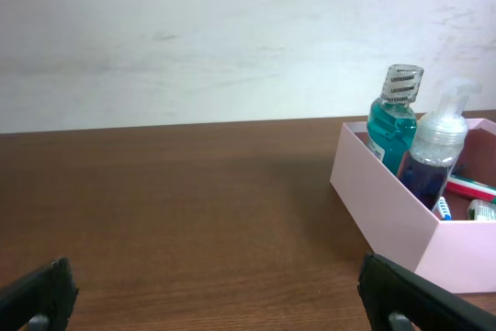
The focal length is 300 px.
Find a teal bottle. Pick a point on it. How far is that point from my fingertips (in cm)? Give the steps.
Where the fingertips would meet: at (217, 271), depth ≈ 9.5 cm
Teal bottle: at (391, 124), depth ≈ 30.1 cm
Forward = object depth - fingertip depth = 30.1 - 9.5 = 20.6 cm
Right of the fingertips ≈ 17.5 cm
Down from the fingertips ≈ -7.6 cm
Distance = sqrt(forward^2 + right^2 + down^2) = sqrt(20.6^2 + 17.5^2 + (-7.6)^2) = 28.1 cm
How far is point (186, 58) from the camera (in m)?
0.558
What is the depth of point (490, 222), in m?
0.222
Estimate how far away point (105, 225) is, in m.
0.362
